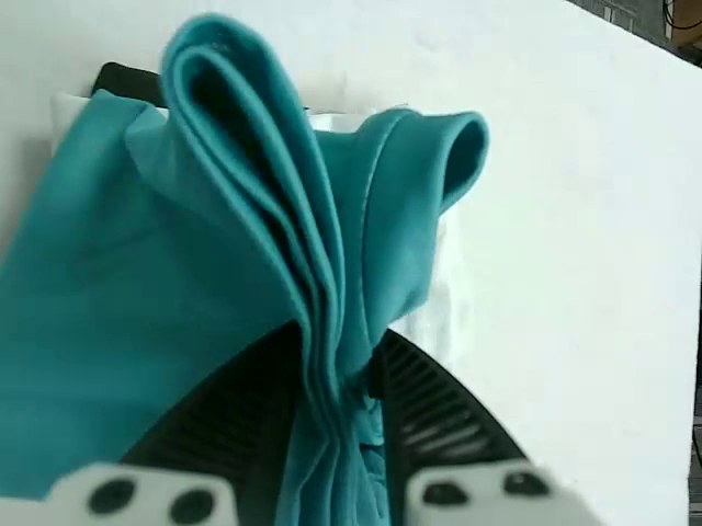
I want the one farther from the camera, the point at column 157, row 507 or the point at column 524, row 75. Tell me briefly. The point at column 524, row 75.
I want the one farther from the camera, the point at column 623, row 354 or the point at column 375, row 212. Tell me briefly. The point at column 623, row 354.
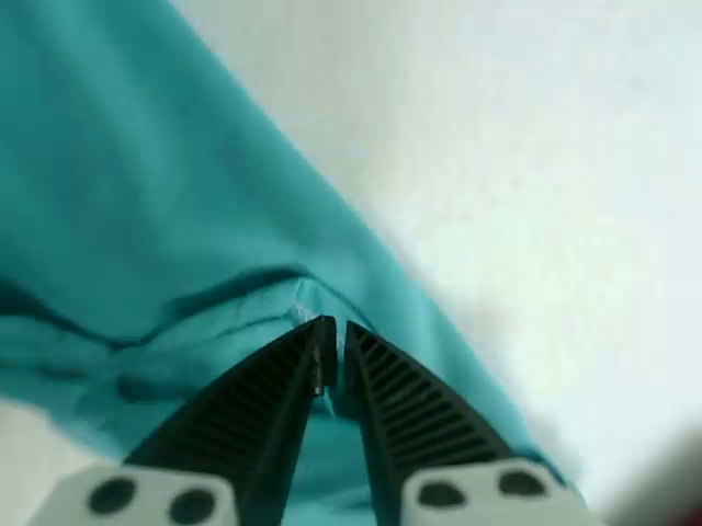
I want the one farther from the camera, the teal shirt at column 133, row 197 or the point at column 241, row 392. Tell me briefly. The teal shirt at column 133, row 197.
I want the one farther from the camera, the point at column 47, row 392 or the point at column 391, row 436. Tell me briefly. The point at column 47, row 392.
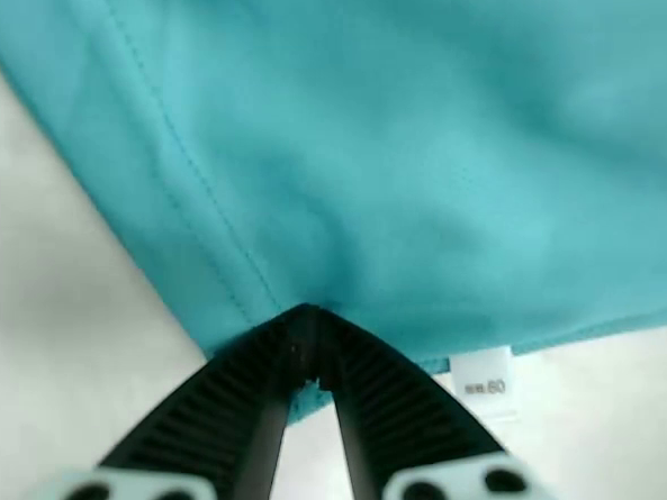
I want the one farther from the camera, the point at column 75, row 46 or the white label at column 483, row 382. Tell me briefly. The white label at column 483, row 382.
